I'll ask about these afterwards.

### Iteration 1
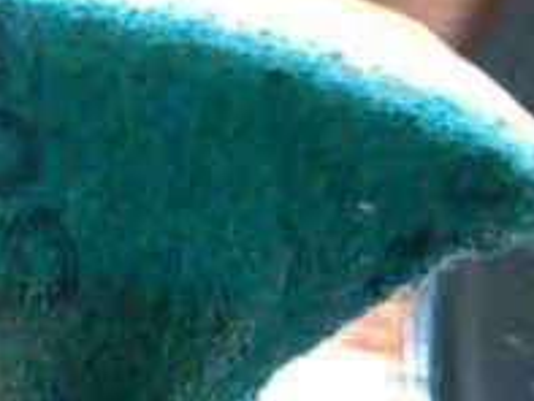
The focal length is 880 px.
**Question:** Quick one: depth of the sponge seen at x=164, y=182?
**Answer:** 3.0 inches

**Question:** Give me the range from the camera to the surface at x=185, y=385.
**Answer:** 3.2 inches


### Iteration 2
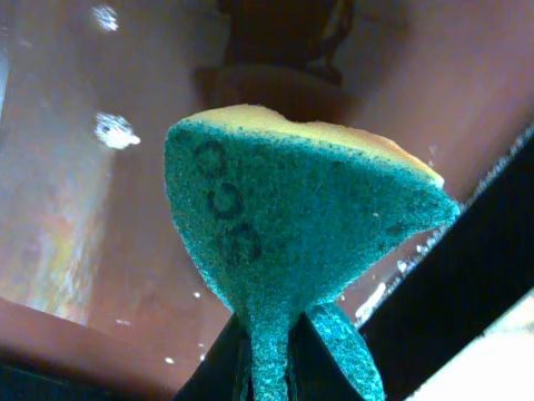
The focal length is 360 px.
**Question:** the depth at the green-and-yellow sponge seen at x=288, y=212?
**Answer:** 2.9 inches

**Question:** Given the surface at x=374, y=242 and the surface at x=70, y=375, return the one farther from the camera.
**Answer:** The surface at x=70, y=375

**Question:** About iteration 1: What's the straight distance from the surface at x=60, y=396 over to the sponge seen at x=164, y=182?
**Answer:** 0.9 inches

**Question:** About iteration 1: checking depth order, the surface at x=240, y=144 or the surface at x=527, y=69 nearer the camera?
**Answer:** The surface at x=240, y=144

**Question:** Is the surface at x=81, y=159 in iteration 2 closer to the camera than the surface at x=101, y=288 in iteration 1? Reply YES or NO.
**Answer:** NO

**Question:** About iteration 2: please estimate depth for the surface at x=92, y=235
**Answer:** 5.4 inches

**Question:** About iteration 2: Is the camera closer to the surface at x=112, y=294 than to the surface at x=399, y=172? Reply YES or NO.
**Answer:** NO

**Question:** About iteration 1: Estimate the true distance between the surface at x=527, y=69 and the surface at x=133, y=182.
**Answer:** 6.8 inches

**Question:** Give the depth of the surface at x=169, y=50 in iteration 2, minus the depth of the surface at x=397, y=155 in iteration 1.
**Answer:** 0.9 inches

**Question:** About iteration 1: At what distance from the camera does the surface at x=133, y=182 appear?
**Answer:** 3.0 inches

